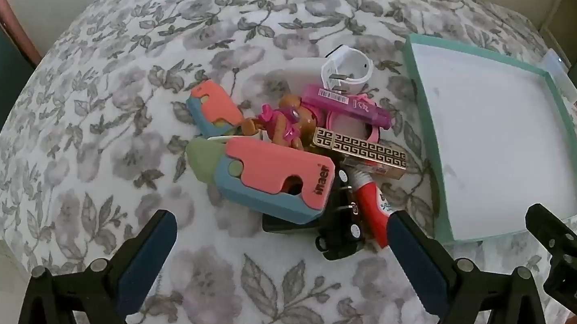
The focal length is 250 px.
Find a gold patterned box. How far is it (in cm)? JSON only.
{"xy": [372, 157], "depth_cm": 18.3}
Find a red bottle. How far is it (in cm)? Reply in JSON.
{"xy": [376, 209], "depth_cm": 17.2}
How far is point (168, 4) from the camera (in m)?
0.40
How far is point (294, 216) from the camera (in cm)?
13.6
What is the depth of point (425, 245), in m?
0.07
